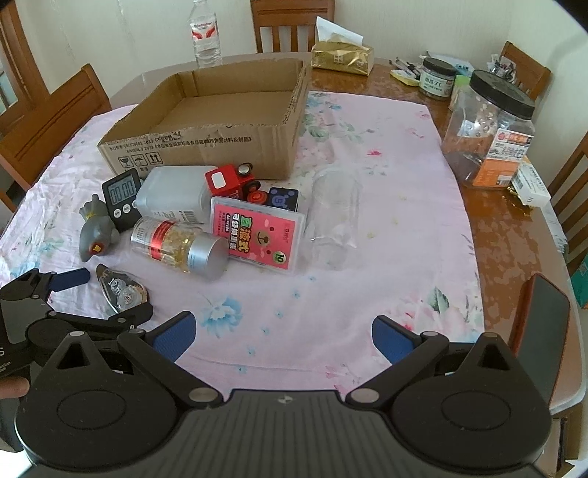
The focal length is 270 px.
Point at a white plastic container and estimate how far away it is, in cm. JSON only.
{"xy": [176, 193], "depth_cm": 25.7}
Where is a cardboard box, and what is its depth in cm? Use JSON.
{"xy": [235, 113], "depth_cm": 38.7}
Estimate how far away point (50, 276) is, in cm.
20.2
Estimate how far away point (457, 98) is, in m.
0.26
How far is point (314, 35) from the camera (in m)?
0.96
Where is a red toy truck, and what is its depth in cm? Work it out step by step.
Position in the image: (229, 181)
Opposite edges: (210, 190), (253, 176)
Size in the image = sqrt((253 - 210)**2 + (190 - 176)**2) = 45 px
True size ~ 4.3 cm
Distance from the camera = focal length * true size / size in the image = 270 * 4.3 / 45 = 25.8 cm
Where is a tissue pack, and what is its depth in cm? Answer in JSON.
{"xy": [329, 55], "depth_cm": 47.4}
